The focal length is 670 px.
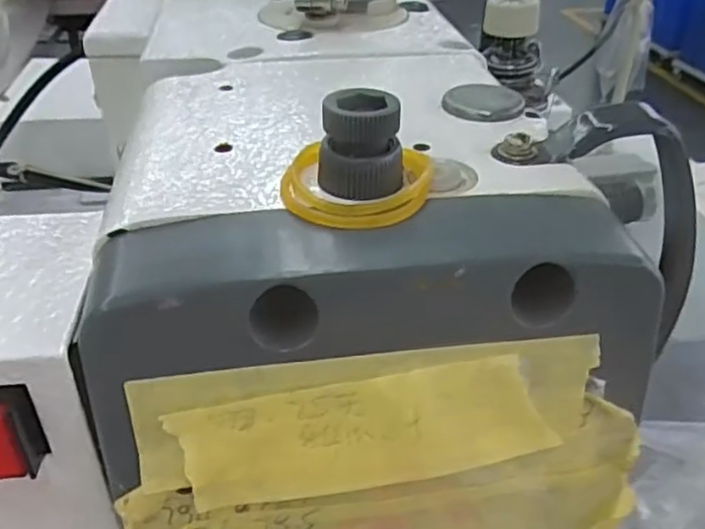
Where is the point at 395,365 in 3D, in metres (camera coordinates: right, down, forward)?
(0.008, 0.019, 0.126)

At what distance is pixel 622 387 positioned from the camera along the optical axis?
0.135 meters

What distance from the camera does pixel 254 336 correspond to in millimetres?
119

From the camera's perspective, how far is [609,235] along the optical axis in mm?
133

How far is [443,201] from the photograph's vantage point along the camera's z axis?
13.7 cm

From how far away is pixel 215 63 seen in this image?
0.690 feet

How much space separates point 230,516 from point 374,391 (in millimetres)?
41

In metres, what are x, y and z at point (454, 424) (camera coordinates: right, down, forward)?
(0.020, 0.031, 0.132)

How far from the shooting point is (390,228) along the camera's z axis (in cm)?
12.9

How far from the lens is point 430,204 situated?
0.135 metres

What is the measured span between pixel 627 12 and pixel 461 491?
91.3 centimetres

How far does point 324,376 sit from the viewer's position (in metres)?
0.125

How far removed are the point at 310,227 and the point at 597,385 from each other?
6.5cm

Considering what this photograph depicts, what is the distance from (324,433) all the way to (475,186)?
0.060 metres

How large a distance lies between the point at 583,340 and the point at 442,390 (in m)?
0.029

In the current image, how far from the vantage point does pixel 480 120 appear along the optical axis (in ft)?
0.561

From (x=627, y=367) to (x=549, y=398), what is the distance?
16 millimetres

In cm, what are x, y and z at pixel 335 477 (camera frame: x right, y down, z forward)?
(-0.3, 4.2, 13.3)
